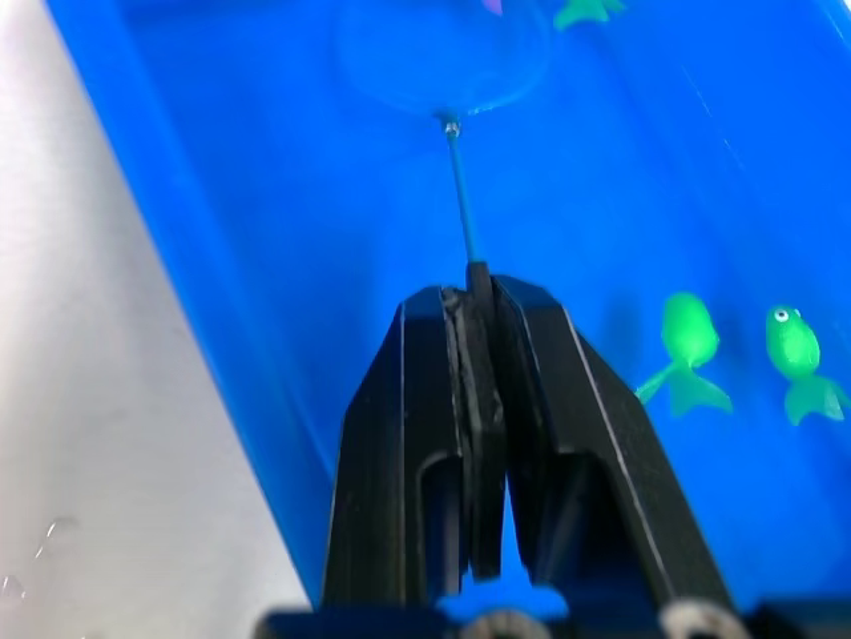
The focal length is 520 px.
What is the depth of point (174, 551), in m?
0.132
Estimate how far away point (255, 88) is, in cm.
15.4
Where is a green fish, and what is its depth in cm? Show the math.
Pixel: (689, 338)
Opposite edges: (673, 296), (685, 411)
Size in pixels = √((685 - 673)² + (411 - 296)²) = 116 px
Real size ≈ 3.8 cm
Depth = focal length · real size / size in pixels = 520 · 3.8 / 116 = 17.0 cm
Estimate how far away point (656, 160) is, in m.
0.190
